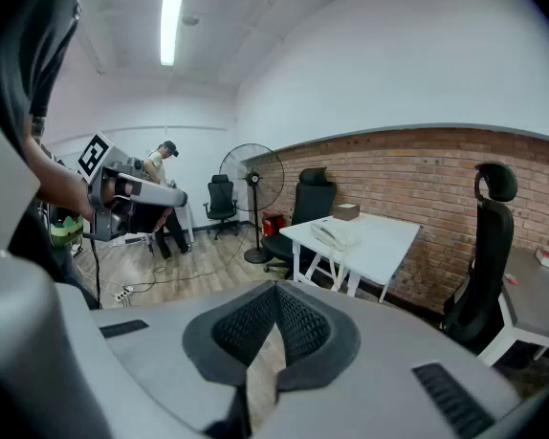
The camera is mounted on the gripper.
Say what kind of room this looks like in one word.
Office
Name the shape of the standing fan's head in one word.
Round
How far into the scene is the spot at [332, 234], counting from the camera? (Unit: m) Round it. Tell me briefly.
Estimated at 0.6 meters.
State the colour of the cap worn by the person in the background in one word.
Black
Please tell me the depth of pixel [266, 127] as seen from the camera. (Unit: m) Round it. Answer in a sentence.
The depth is 2.0 meters.
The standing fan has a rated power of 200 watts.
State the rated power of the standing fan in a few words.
200 watts
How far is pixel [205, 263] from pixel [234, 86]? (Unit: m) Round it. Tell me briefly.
Best guess: 3.7 meters.
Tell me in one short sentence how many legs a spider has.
A spider has eight legs.
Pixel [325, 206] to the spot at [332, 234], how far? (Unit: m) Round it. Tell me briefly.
Somewhere around 0.8 meters.
